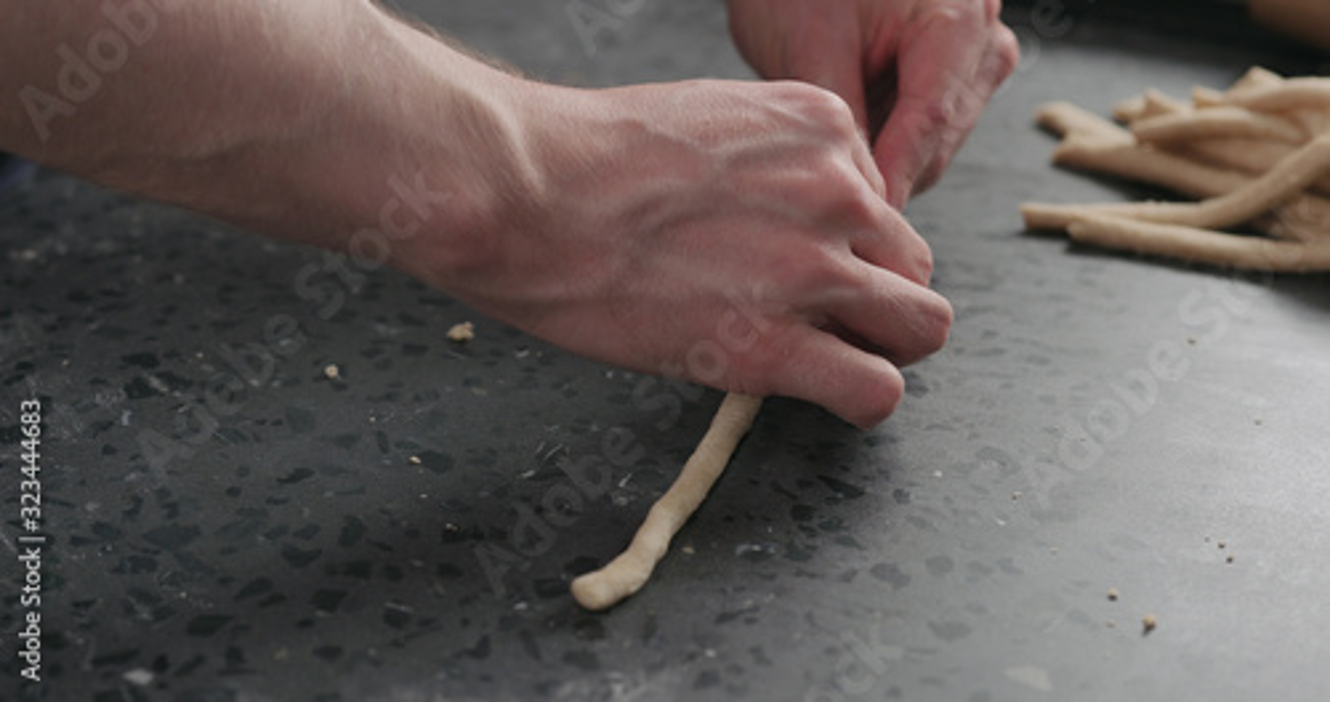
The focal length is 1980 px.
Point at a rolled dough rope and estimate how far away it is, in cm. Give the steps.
Pixel: (671, 509)
Opposite edges: (594, 610), (756, 397)
Apparent size = sqrt((756 - 594)**2 + (610 - 397)**2) = 268 px
Real size ~ 6.5 cm
Distance = focal length * real size / apparent size = 1980 * 6.5 / 268 = 48.0 cm
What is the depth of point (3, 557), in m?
0.470
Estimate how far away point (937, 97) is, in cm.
57.7
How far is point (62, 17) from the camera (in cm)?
43.6
